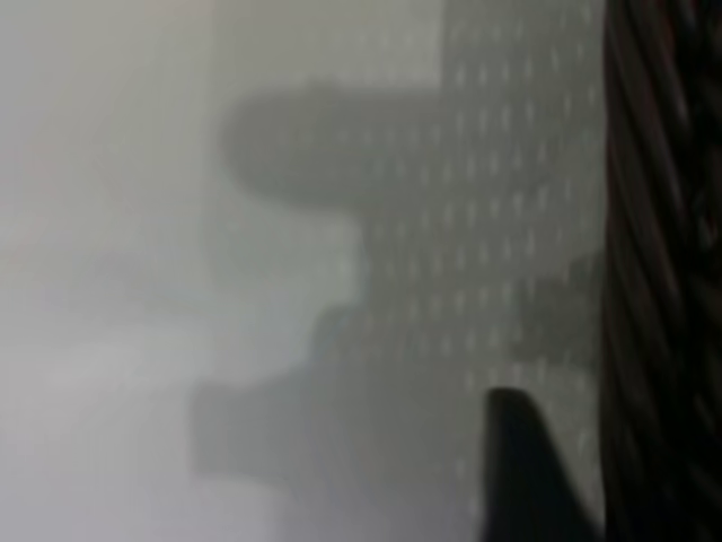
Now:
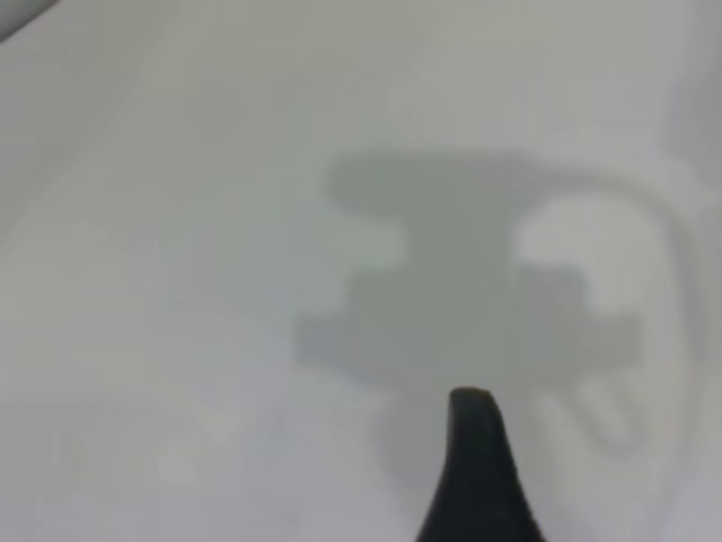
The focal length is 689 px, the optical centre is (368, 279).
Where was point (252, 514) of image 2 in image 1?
out of view
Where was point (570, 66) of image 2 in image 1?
out of view
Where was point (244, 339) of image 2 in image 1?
out of view
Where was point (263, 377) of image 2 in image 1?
out of view
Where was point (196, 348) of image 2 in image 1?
out of view
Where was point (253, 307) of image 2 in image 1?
out of view
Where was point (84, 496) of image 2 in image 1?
out of view
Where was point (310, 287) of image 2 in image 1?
[73, 209]
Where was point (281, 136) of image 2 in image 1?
out of view
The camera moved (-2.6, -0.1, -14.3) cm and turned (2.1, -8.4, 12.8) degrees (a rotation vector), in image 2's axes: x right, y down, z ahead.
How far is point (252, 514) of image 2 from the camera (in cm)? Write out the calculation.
Match in image 1: out of view, so can't triangulate
Depth by eye ≈ 36.3 cm
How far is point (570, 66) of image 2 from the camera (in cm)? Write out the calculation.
Match in image 1: out of view, so can't triangulate
Depth by eye ≈ 32.8 cm
